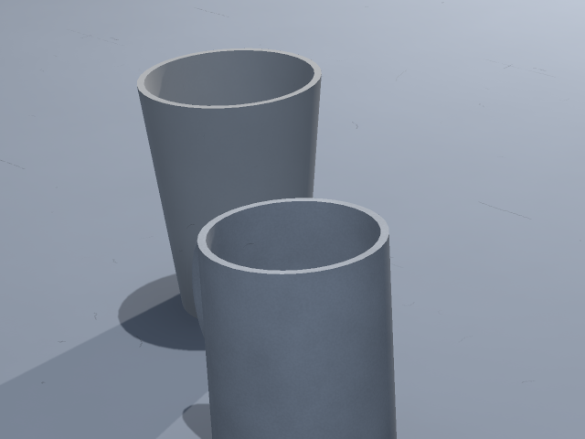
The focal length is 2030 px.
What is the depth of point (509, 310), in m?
0.87
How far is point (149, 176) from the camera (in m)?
1.04
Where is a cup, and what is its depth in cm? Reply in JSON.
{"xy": [228, 139], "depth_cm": 82.6}
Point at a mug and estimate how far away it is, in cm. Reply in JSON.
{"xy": [297, 321], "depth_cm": 69.5}
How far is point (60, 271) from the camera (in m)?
0.93
